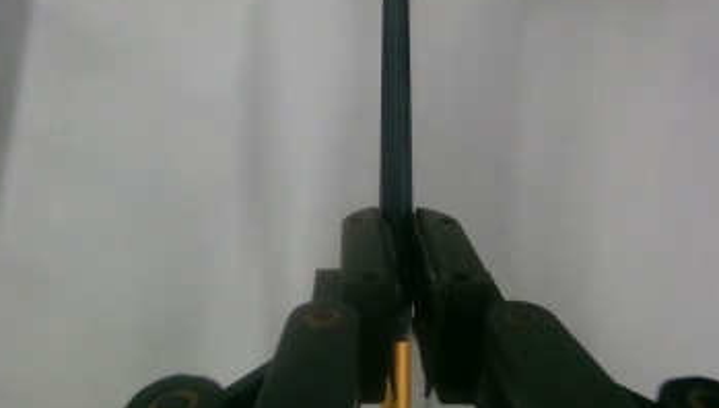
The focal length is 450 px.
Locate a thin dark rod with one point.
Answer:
[392, 95]

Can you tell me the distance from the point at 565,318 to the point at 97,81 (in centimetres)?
18.5

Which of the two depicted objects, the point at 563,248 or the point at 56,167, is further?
the point at 563,248

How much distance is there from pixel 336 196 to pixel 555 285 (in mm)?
88

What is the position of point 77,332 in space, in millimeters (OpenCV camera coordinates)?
(-91, 42, 141)

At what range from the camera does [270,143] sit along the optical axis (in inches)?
6.09

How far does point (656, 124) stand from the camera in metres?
0.177

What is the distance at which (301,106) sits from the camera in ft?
0.515

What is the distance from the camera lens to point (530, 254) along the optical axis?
0.542ft

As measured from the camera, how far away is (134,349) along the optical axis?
0.468ft

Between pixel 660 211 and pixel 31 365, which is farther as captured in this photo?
pixel 660 211

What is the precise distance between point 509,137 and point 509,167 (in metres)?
0.012

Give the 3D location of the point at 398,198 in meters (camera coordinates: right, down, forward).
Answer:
(0.008, -0.001, 0.095)

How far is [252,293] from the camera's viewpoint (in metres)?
0.150

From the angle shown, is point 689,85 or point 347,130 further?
point 689,85

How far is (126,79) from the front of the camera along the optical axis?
0.490 ft

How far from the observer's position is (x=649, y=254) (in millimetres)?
172

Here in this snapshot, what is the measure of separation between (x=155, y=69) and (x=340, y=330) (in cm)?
12.7
